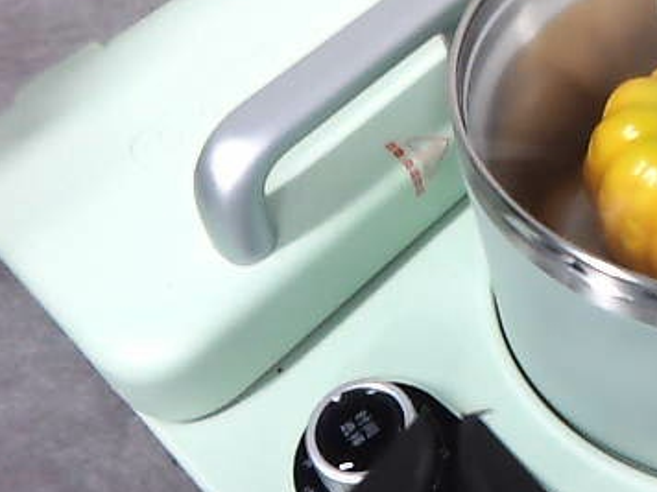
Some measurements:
> What distance separates point (613, 229) from point (78, 41)? (in m) Tell me briefly.
Close to 0.40 m.
> Point (141, 198): more than 0.5 m from the lens or not? Reply YES or NO.
NO.
> Point (85, 293) or point (613, 229): which one is farther away from the camera? Answer in a sentence.
Point (85, 293) is further away.
> Checking: how far is point (78, 41) from my camera right now? (in m) Tell me briefly.
Around 0.55 m.
